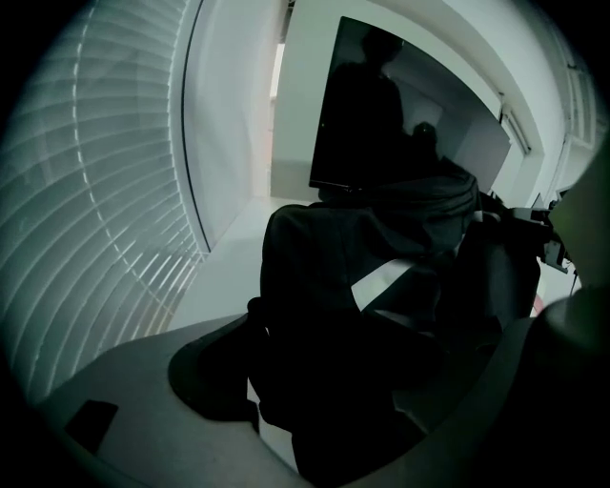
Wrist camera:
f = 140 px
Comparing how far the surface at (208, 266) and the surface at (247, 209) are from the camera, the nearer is the surface at (208, 266).
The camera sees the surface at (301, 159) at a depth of 50 cm.
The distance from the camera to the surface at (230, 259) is 25 cm.
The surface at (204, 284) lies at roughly 20 cm from the camera.
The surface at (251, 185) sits 44 cm from the camera.
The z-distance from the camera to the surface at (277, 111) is 40 cm.
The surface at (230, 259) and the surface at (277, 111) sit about 52 cm from each other.
